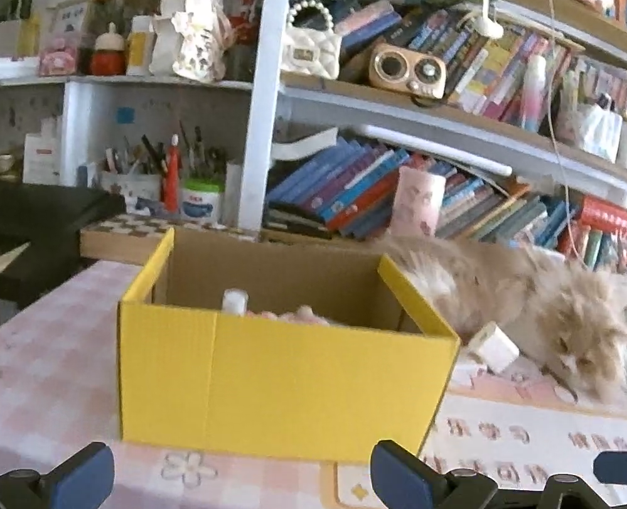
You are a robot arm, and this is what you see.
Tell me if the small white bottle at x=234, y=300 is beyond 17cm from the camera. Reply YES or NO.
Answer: YES.
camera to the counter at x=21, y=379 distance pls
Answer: 34.9cm.
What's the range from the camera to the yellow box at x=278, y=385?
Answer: 30.7cm.
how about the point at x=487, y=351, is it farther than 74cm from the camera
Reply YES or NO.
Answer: NO.
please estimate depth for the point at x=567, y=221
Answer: 88.4cm.
